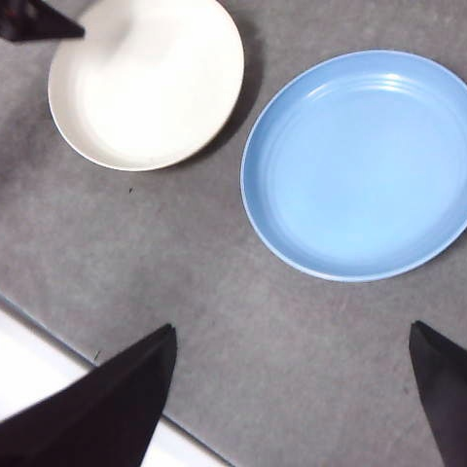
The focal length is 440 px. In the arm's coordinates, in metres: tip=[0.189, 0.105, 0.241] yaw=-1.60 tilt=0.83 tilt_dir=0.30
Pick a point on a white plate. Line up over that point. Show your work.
White plate: at (143, 91)
Where the gripper would land: (394, 388)
Error right in the picture ≈ -0.236 m
Error up in the picture ≈ 0.302 m
Picture right, in the arm's axes = (cos(yaw), sin(yaw)) = (cos(-1.60), sin(-1.60)) = (-0.029, -1.000)
Picture up, in the arm's axes = (-sin(yaw), cos(yaw)) = (1.000, -0.029)
Move = error right × picture right + error up × picture up = -0.236 × (-0.029, -1.000) + 0.302 × (1.000, -0.029) = (0.309, 0.227) m
Goal = tip + move = (0.189, 0.105) + (0.309, 0.227) = (0.498, 0.332) m
Length of the move = √(0.309² + 0.227²) = 0.383 m
Lined up to begin with (within 0.02 m)? 0.383 ≥ 0.02, so no
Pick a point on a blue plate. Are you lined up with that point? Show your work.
Blue plate: at (368, 160)
Where the gripper would land: (394, 388)
Error right in the picture ≈ -0.004 m
Error up in the picture ≈ 0.183 m
Picture right, in the arm's axes = (cos(yaw), sin(yaw)) = (cos(-1.60), sin(-1.60)) = (-0.029, -1.000)
Picture up, in the arm's axes = (-sin(yaw), cos(yaw)) = (1.000, -0.029)
Move = error right × picture right + error up × picture up = -0.004 × (-0.029, -1.000) + 0.183 × (1.000, -0.029) = (0.183, -0.001) m
Goal = tip + move = (0.189, 0.105) + (0.183, -0.001) = (0.372, 0.104) m
Length of the move = √(0.183² + (-0.001)²) = 0.183 m
Lined up (within 0.02 m)? 0.183 ≥ 0.02, so no
